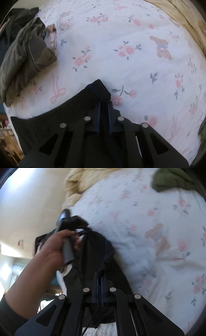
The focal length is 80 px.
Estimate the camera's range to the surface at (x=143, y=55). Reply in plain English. Maybe 0.105 meters.
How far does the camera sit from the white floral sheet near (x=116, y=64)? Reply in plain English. Its depth is about 0.105 meters.
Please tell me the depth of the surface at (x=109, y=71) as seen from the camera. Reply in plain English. The depth is 0.103 meters.
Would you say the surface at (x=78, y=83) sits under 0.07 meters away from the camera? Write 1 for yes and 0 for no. 0
